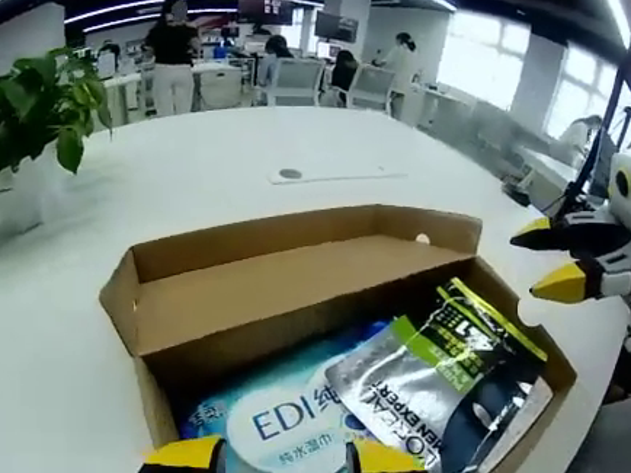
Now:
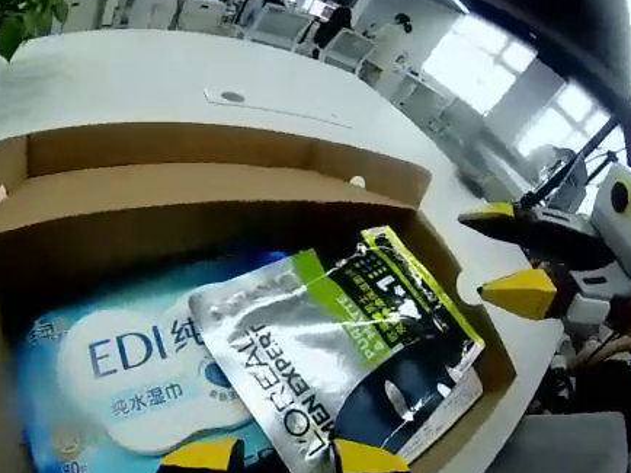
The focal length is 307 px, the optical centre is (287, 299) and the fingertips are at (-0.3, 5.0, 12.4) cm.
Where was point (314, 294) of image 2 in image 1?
[412, 350]
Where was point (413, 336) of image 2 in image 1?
[489, 366]
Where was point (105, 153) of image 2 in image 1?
[199, 256]
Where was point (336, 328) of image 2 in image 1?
[432, 371]
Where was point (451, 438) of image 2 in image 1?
[528, 439]
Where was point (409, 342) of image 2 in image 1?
[487, 371]
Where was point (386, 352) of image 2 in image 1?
[470, 383]
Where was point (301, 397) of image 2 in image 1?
[415, 427]
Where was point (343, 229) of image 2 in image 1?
[423, 289]
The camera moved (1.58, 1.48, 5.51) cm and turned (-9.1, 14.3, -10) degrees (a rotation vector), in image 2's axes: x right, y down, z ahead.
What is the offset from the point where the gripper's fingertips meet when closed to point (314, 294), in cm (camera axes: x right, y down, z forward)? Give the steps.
Same point in image 1: (412, 350)
Lens distortion: too large to triangulate
Estimated depth ≈ 16.4 cm
Right of the camera = (x - centre x) × depth / focal length = (314 - 287) × 16.4 / 307 = 1.4 cm
Down from the camera = (y - centre y) × depth / focal length = (294 - 299) × 16.4 / 307 = -0.3 cm
From the fingertips = (right, down, depth) - fingertips = (1.4, -0.3, 16.4) - (-0.3, 5.0, 12.4) = (1.7, -5.3, 4.0) cm
Is that point where the fingertips would close? no
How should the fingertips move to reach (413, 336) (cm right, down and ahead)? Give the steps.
Same point in image 1: (489, 366)
Lens distortion: too large to triangulate
Estimated depth ≈ 16.8 cm
Right of the camera ≈ 7.4 cm
Down from the camera ≈ 2.2 cm
From the fingertips = (right, down, depth) - fingertips = (7.4, 2.2, 16.8) - (-0.3, 5.0, 12.4) = (7.7, -2.8, 4.4) cm
Is that point where the fingertips would close? no
